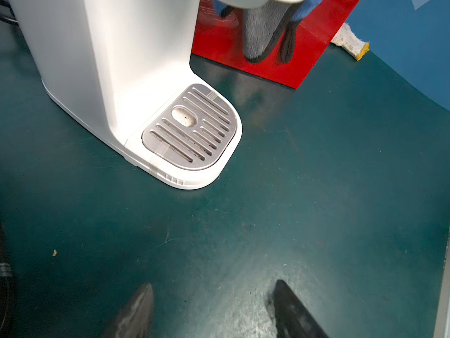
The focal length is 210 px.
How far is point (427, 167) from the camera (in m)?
0.311
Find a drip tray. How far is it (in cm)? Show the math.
Position in the image: (189, 134)
Opposite edges: (168, 107), (218, 157)
Size in pixels = √((218 - 168)² + (157 - 107)²) = 71 px
Real size ≈ 6.6 cm
Distance from the camera = focal length · real size / size in pixels = 210 · 6.6 / 71 = 19.5 cm
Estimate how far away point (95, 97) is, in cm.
15.1
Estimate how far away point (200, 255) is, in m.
0.175
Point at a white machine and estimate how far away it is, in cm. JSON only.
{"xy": [106, 15], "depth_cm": 11.0}
